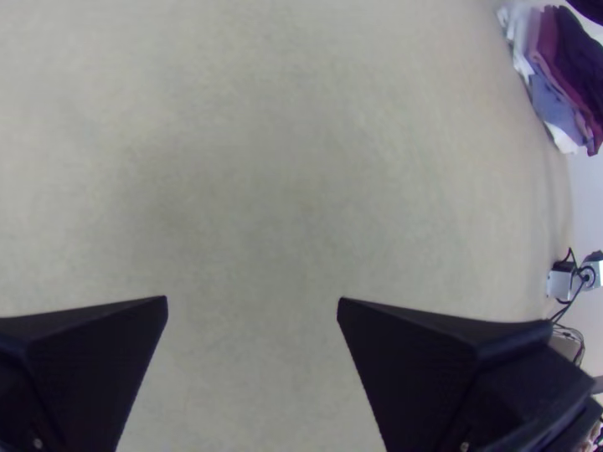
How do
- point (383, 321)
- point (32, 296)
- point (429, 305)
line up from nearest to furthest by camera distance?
point (383, 321)
point (32, 296)
point (429, 305)

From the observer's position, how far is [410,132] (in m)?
0.250

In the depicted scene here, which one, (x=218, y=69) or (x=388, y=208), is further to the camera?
(x=388, y=208)

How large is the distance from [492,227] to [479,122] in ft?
0.426

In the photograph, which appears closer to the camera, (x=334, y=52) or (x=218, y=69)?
(x=218, y=69)

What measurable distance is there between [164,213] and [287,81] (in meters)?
0.134

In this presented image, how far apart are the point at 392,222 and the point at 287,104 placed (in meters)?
0.128

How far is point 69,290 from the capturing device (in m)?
0.144

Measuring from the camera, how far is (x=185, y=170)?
0.574 ft

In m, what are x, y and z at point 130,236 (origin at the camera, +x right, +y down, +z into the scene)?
(-0.109, 0.006, 0.161)

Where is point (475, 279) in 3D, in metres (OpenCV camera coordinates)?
(0.208, 0.061, 0.293)

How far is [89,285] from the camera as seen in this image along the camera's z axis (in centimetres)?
15.0

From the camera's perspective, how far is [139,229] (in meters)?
0.164

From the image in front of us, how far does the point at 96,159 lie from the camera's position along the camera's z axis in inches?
5.96

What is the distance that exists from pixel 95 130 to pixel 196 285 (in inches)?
5.02

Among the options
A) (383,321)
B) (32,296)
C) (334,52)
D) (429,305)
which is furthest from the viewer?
(429,305)

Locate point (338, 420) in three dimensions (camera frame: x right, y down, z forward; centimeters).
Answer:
(4.3, 18.0, 22.6)

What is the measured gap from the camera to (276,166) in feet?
0.653

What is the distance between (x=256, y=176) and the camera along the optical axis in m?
0.194

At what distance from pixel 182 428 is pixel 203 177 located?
0.195 metres

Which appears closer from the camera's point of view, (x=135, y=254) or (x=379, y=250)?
(x=135, y=254)

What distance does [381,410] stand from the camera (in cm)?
7.6

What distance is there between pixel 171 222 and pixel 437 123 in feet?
0.880
